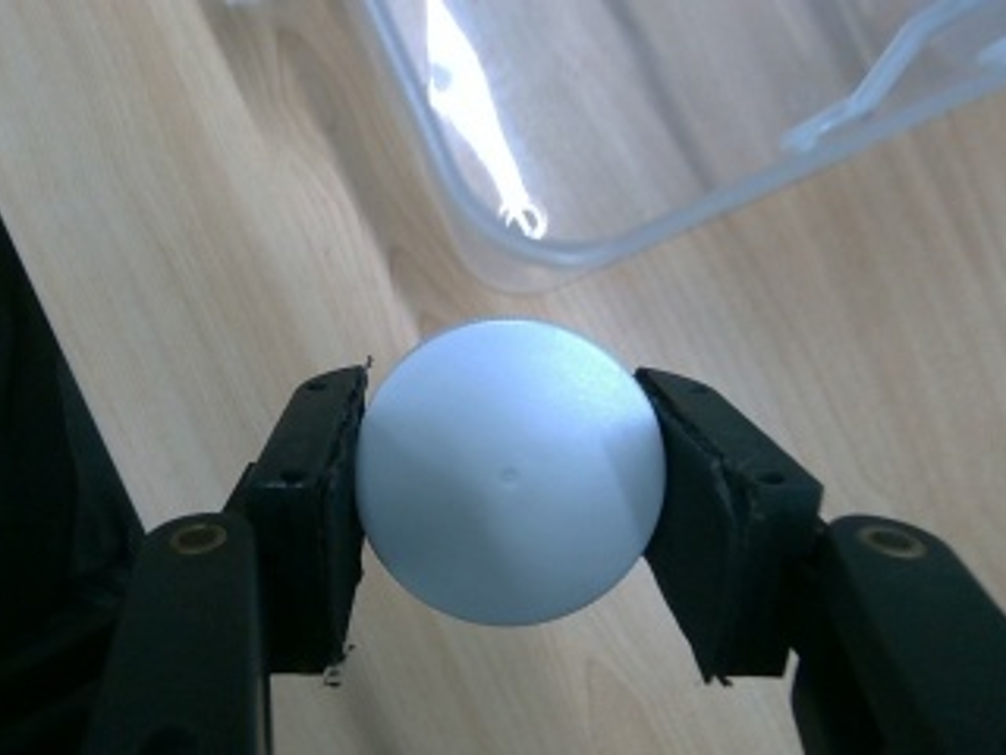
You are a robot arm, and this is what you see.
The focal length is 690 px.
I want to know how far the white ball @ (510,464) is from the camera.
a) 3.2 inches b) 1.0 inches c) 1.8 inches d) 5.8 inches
a
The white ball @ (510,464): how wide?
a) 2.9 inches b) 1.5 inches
b
